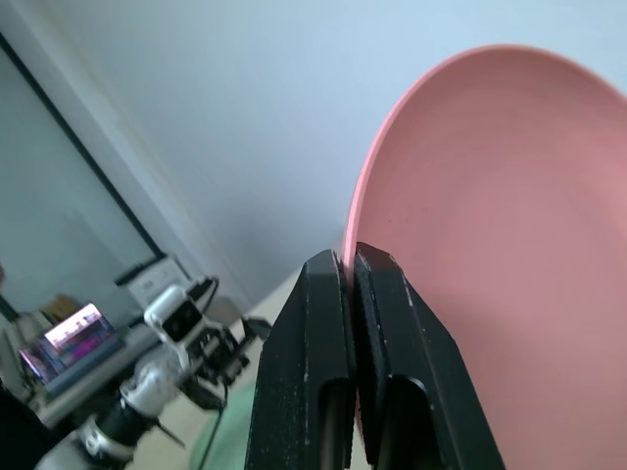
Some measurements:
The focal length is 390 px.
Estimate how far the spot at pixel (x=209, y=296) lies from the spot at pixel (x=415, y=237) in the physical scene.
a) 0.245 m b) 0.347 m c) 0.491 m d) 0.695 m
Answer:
b
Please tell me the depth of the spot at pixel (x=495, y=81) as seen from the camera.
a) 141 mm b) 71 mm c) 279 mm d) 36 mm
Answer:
a
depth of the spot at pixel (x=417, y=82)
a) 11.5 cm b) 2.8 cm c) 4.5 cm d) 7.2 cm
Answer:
a
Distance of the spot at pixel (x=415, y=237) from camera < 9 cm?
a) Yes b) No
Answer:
b
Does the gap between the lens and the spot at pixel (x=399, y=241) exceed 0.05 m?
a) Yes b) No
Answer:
a
